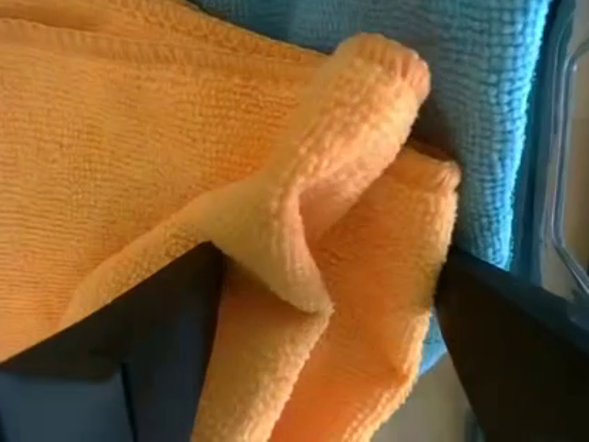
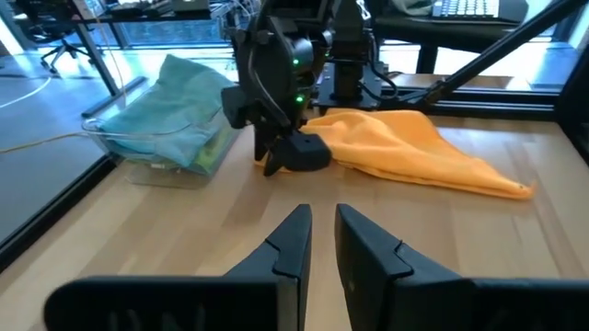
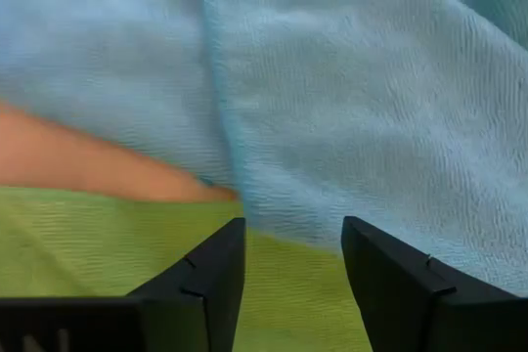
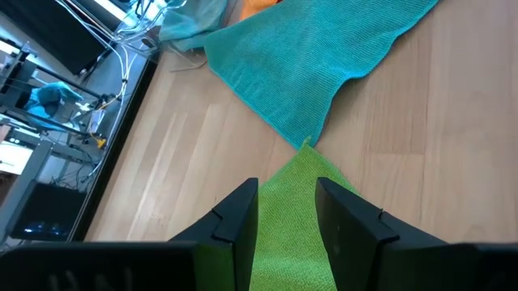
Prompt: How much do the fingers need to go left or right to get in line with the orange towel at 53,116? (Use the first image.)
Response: 7.4 cm to the left

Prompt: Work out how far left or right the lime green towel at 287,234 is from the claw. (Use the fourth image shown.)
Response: 1.3 cm to the right

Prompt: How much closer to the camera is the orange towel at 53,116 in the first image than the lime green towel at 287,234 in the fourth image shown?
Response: 11.0 cm

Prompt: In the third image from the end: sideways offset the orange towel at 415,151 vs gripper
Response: 16.0 cm to the right

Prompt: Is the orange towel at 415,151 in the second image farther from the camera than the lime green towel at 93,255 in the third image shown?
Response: yep

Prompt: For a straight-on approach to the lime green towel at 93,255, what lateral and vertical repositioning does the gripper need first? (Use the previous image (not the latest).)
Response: 7.9 cm to the left, then 1.8 cm down

